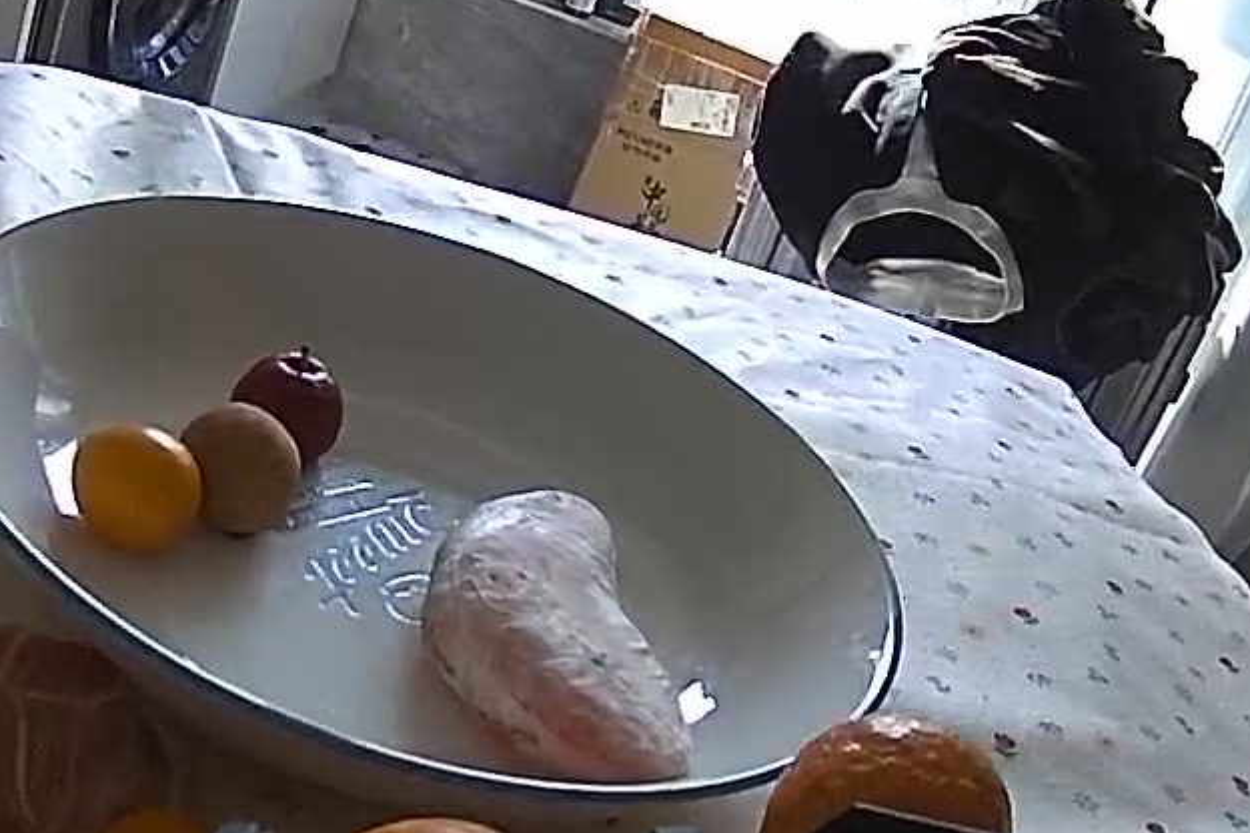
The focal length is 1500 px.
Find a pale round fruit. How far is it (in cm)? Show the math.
Pixel: (251, 459)
Opposite edges: (227, 401), (265, 530)
Apparent size = √((265 - 227)² + (530 - 401)²) = 134 px
Actual size ≈ 2.7 cm
Distance = focal length × actual size / apparent size = 1500 × 2.7 / 134 = 30.2 cm
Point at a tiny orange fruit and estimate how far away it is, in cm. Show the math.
Pixel: (139, 485)
Opposite edges: (73, 488), (201, 488)
Apparent size = 201 - 73 = 128 px
Actual size ≈ 2.4 cm
Distance = focal length × actual size / apparent size = 1500 × 2.4 / 128 = 28.1 cm
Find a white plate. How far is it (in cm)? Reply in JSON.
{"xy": [483, 377], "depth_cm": 36.4}
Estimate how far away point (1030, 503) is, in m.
0.458
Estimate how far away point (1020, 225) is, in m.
1.168
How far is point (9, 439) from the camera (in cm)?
27.2
